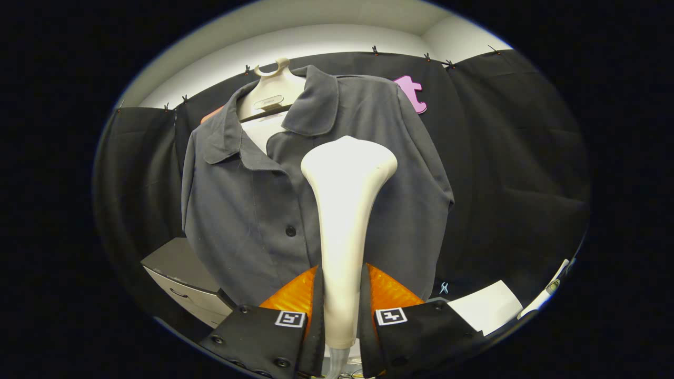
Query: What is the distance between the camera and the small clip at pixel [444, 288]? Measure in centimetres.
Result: Maybe 105.2 centimetres.
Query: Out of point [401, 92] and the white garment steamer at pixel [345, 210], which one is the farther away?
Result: I'd go with point [401, 92].
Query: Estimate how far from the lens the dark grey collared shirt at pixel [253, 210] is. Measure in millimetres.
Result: About 233 millimetres from the camera.
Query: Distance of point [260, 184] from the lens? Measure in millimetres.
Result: 224 millimetres, roughly.
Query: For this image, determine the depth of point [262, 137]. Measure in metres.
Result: That's 0.215 metres.
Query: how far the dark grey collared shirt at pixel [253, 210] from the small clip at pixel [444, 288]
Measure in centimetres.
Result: ~155.2 centimetres
